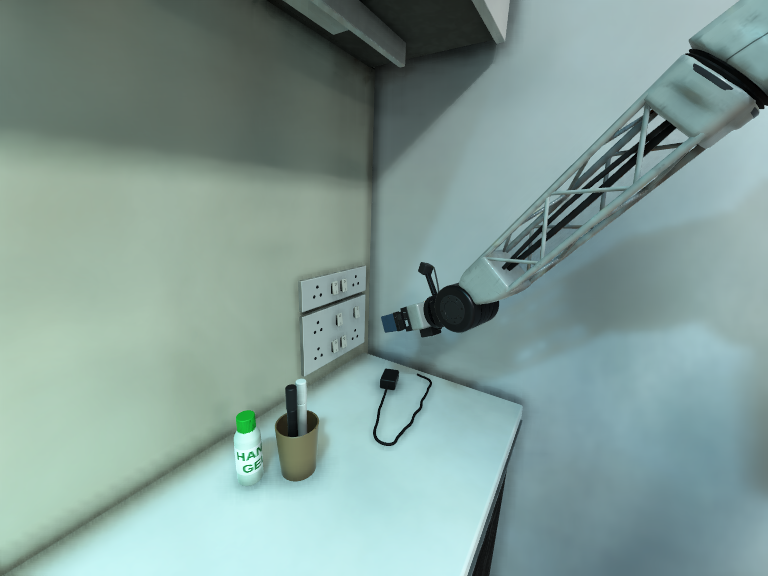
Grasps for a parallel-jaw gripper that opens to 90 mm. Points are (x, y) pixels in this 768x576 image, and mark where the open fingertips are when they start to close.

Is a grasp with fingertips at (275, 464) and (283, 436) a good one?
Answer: Yes

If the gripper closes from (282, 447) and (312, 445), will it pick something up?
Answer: No

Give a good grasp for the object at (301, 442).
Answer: [[271, 451], [321, 447]]

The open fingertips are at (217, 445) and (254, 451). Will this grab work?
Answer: No

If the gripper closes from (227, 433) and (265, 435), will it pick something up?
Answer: Yes

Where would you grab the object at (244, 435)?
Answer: [[228, 438], [265, 429]]

